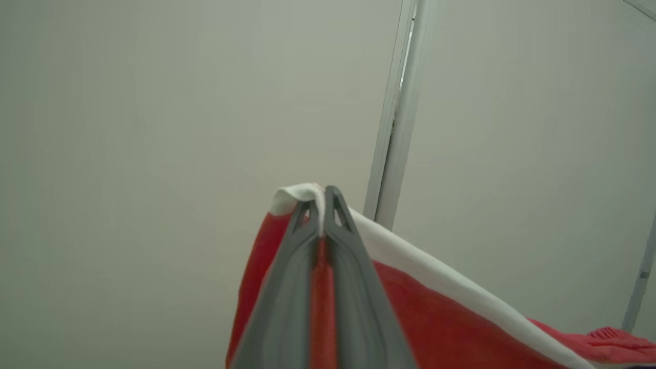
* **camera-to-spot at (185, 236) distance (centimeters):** 41
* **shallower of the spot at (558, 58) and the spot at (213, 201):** spot at (213, 201)
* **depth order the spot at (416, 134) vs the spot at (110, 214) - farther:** spot at (416, 134)
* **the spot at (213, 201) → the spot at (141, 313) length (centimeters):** 22
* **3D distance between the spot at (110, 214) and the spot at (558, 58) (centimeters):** 98
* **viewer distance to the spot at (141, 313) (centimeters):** 40
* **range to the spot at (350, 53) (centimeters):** 46
